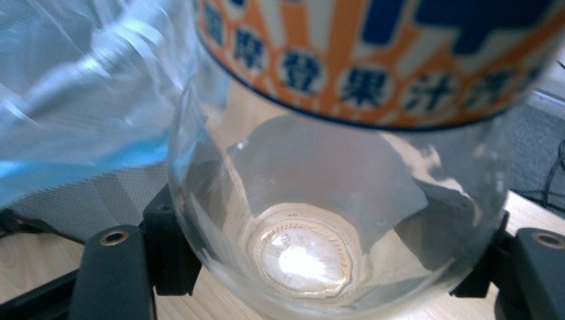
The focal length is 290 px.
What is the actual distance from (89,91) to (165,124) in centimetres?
4.8

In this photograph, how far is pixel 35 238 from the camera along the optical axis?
383 mm

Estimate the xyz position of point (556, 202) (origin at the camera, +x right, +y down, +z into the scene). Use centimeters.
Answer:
(106.8, 16.5, 112.1)

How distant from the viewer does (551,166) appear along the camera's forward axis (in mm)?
1215

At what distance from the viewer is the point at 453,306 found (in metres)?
0.313

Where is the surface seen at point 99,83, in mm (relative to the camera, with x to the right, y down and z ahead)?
(-94, -39, 147)

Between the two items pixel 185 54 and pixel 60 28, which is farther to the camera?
pixel 60 28

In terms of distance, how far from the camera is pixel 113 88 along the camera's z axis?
15.4cm

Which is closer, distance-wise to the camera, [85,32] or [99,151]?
[99,151]

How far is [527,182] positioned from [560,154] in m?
0.239

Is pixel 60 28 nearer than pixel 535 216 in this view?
Yes

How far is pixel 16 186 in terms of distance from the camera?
0.147 metres

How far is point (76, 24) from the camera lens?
0.301 metres

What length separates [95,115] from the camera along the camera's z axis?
0.515 feet

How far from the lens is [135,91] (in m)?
0.163

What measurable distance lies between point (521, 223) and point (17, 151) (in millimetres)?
491

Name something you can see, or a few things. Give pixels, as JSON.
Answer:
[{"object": "printed label", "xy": [373, 60]}, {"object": "bottle", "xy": [320, 220]}]

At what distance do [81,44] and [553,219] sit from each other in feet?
1.958
